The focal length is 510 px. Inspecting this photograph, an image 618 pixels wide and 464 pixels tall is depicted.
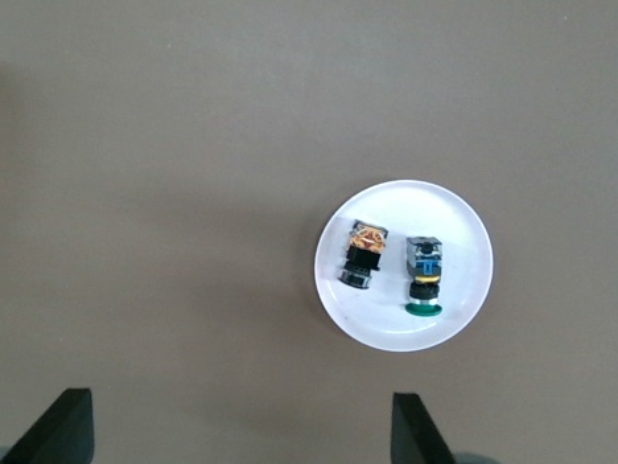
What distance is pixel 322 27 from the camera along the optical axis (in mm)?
513

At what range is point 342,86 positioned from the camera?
52.4cm

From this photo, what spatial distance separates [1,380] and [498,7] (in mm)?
682

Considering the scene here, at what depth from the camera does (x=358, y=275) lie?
0.53m

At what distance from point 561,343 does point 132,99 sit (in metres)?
0.54

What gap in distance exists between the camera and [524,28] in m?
0.52

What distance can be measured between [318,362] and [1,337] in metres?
0.37

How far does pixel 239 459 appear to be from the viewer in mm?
602

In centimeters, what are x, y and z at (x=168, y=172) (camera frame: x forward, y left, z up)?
(53.8, 15.1, 6.4)

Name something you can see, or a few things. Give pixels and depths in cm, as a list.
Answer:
- orange switch (362, 255): 52.3 cm
- green-capped switch (425, 279): 52.8 cm
- plate (454, 224): 54.8 cm

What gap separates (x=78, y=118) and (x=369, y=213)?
12.79 inches

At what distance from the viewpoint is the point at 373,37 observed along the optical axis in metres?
0.52

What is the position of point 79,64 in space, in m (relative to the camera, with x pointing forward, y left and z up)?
(0.516, 0.240, 0.176)

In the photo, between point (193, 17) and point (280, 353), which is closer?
point (193, 17)

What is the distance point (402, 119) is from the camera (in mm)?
532

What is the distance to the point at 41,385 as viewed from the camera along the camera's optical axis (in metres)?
0.58

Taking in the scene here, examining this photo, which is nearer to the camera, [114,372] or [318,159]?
[318,159]

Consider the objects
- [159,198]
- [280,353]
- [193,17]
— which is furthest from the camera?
[280,353]
